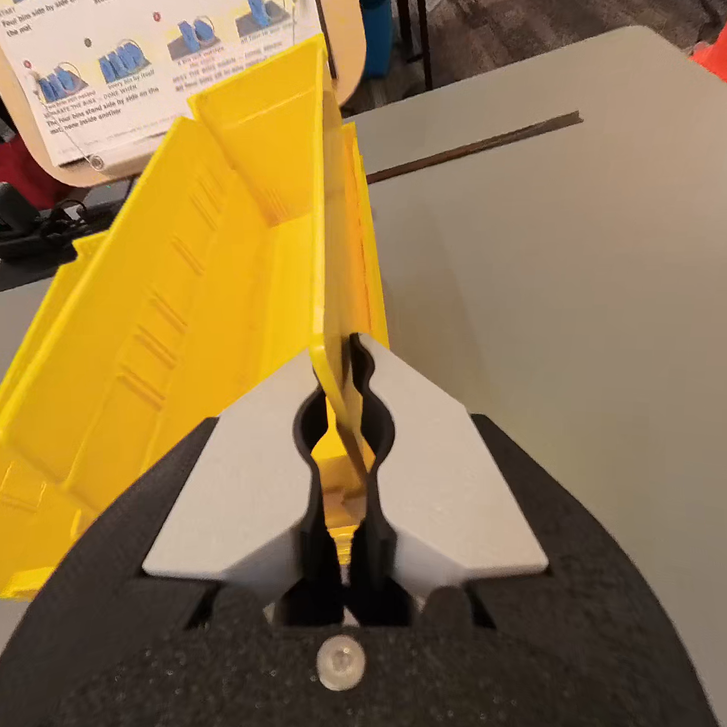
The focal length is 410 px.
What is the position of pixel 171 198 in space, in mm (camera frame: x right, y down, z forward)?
(-112, -96, 238)

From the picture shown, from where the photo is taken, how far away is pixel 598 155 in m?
0.43

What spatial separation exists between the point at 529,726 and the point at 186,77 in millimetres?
473

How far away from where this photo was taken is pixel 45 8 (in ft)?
1.17

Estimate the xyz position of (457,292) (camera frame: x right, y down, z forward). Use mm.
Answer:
(83, -63, 370)

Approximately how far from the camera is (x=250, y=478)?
0.253 feet

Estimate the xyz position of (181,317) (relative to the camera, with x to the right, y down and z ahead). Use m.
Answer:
(-0.097, -0.024, 0.217)

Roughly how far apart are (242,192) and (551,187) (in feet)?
0.97

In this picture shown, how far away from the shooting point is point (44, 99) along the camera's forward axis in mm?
382

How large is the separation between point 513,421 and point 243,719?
27.4 cm

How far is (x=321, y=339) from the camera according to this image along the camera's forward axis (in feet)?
0.36

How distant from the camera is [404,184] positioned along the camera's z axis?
480 mm

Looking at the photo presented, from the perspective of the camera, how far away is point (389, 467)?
0.08 metres

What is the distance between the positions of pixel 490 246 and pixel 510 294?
0.06 metres

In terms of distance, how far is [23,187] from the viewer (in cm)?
209.1

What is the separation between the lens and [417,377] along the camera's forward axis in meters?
0.11

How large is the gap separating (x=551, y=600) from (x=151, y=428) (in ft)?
0.56
